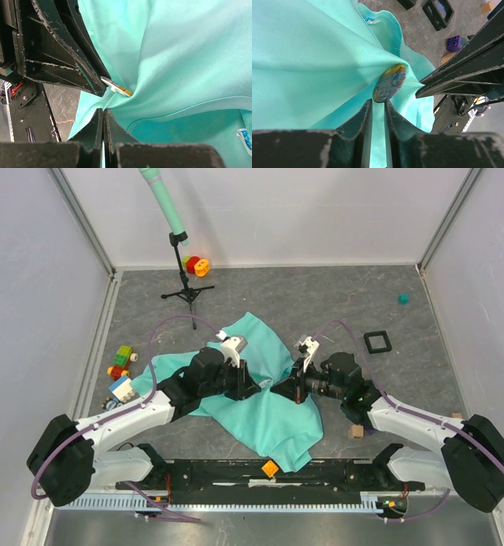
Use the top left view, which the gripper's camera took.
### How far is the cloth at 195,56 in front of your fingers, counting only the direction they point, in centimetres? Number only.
5.6

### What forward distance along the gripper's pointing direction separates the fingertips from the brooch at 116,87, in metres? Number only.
0.021

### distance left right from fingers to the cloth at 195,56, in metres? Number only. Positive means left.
-0.093

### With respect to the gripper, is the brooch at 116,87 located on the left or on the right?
right

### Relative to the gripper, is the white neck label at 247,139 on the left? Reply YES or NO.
NO

